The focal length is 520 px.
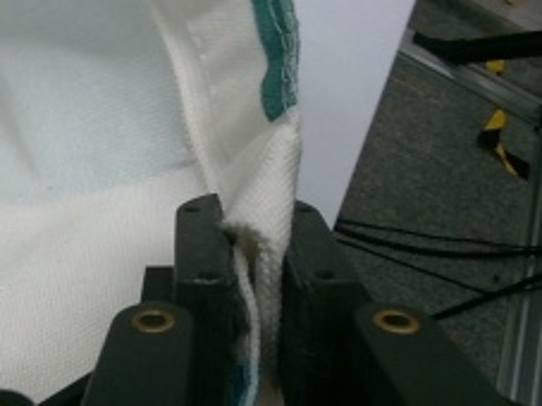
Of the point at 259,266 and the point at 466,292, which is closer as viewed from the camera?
the point at 259,266

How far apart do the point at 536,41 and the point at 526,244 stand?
398 millimetres

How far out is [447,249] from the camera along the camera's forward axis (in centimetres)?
100.3

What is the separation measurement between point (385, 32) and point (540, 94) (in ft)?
3.63

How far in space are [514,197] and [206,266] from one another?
113.8 centimetres

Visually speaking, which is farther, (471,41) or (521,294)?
(471,41)

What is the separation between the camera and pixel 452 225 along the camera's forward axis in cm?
103.0

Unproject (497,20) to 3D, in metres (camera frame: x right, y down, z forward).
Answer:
(0.542, -0.444, 1.348)

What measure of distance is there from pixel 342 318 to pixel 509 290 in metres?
1.02

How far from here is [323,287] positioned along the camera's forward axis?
0.08 meters

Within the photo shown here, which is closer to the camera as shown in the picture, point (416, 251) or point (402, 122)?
point (416, 251)

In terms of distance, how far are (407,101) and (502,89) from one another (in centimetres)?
24.6

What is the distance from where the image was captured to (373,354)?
2.62 inches

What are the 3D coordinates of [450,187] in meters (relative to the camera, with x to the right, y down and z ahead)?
(0.341, -0.030, 1.065)

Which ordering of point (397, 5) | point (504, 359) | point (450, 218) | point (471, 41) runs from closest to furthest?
point (397, 5) < point (504, 359) < point (450, 218) < point (471, 41)

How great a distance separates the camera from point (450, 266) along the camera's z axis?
0.99 metres

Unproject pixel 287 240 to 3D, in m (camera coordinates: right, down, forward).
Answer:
(0.003, 0.007, 0.092)

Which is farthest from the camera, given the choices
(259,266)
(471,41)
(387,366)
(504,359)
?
(471,41)

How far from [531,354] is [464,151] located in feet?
1.32

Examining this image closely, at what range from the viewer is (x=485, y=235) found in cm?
104.7

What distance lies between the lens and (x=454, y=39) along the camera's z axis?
1267mm

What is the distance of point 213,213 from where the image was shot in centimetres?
10.3

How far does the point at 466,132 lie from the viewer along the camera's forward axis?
3.735 ft
